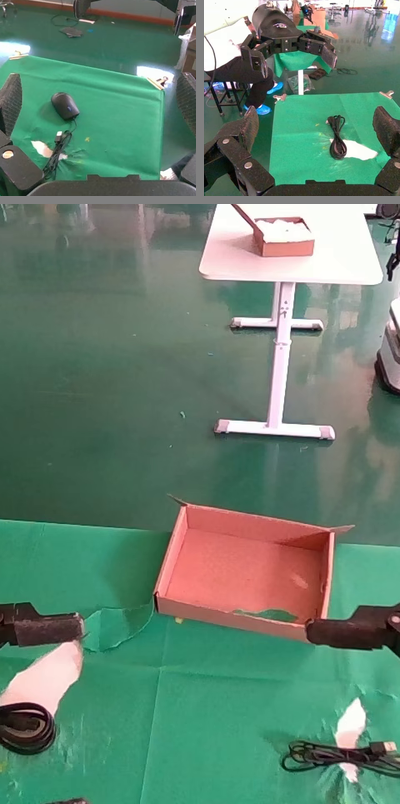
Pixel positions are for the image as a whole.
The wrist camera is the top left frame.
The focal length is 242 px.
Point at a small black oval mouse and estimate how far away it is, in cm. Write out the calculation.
Position in the image: (64, 105)
Endpoints: (58, 92), (72, 119)
Span in pixels = √((72 − 58)² + (119 − 92)²) = 30 px
Actual span ≈ 9.3 cm
Depth = focal length × actual span ÷ span in pixels = 242 × 9.3 ÷ 30 = 75.0 cm
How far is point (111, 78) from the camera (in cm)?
86.9
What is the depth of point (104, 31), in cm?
304.2
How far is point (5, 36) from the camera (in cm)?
282.2
